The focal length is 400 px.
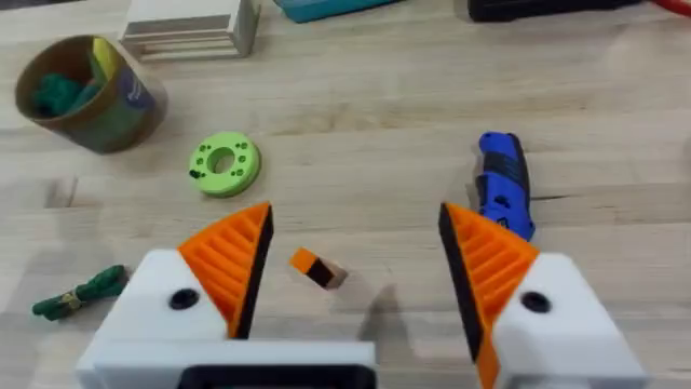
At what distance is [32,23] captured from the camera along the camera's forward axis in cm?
70.4

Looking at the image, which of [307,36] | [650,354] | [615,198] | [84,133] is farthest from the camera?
[307,36]

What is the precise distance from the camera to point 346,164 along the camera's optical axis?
49.6 centimetres

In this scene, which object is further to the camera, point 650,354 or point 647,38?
point 647,38

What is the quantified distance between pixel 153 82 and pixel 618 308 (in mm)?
665

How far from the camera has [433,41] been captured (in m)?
0.551

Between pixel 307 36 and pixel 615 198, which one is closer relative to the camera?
pixel 615 198

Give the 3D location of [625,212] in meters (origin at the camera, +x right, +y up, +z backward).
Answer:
(0.295, -0.025, -0.422)

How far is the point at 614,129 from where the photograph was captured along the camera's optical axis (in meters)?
0.460

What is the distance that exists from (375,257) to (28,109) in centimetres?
47.3

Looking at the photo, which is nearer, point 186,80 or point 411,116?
point 411,116

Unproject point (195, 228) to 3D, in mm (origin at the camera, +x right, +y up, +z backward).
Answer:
(-192, -50, -491)

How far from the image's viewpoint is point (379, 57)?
0.554 metres

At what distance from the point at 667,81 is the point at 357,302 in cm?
45.2

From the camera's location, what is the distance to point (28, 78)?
0.514 m

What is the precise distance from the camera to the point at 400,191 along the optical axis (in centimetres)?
47.0

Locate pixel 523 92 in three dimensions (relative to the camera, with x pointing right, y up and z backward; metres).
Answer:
(0.218, 0.122, -0.498)

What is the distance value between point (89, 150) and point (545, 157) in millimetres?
615

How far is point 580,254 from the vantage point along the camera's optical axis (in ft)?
1.351

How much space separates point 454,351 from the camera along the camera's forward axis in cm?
39.3

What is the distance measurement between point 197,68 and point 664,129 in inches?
24.48

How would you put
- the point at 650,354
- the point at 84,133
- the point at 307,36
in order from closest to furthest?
the point at 650,354 → the point at 84,133 → the point at 307,36

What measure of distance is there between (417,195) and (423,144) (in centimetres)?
6.9
